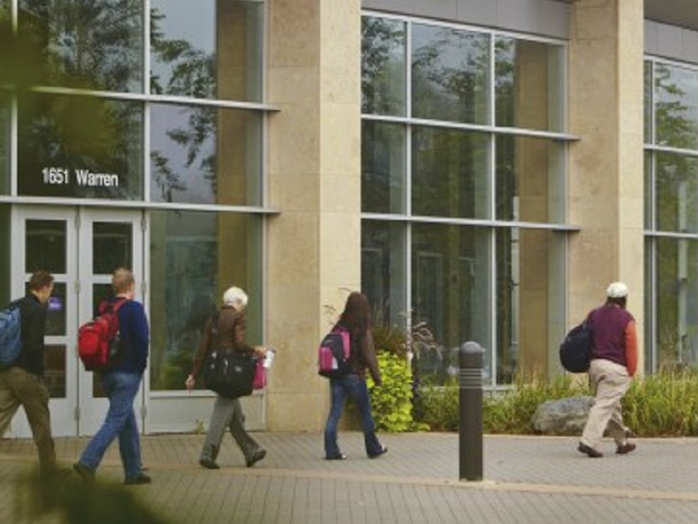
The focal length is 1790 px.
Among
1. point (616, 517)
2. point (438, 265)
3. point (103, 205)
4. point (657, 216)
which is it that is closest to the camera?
point (616, 517)

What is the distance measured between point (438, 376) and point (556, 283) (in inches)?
146

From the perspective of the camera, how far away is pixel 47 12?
1.03m

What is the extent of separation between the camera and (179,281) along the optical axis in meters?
22.2

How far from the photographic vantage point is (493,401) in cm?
2369

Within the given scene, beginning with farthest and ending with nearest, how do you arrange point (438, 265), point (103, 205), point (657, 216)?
1. point (657, 216)
2. point (438, 265)
3. point (103, 205)

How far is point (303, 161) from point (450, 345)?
452cm

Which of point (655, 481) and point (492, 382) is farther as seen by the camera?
point (492, 382)

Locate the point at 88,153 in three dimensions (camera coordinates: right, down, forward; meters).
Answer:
(-0.14, -0.06, 0.99)

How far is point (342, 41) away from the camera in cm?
2257

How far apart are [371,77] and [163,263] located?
4.55 m

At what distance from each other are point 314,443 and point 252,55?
17.6ft

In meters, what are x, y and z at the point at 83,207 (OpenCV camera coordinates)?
(-3.06, -0.63, 20.76)

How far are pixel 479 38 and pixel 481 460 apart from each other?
12.3 metres

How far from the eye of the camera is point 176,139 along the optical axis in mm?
22003

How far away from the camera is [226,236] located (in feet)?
73.9

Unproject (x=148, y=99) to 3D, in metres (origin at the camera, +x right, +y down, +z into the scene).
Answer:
(-1.67, -1.36, 14.99)

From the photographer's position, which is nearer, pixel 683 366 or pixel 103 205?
pixel 103 205

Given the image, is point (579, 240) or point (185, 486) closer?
point (185, 486)

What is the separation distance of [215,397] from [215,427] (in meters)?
6.46

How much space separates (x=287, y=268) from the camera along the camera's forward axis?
22.6 m

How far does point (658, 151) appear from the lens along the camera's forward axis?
30.3 meters

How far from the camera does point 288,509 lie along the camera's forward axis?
1.10 metres
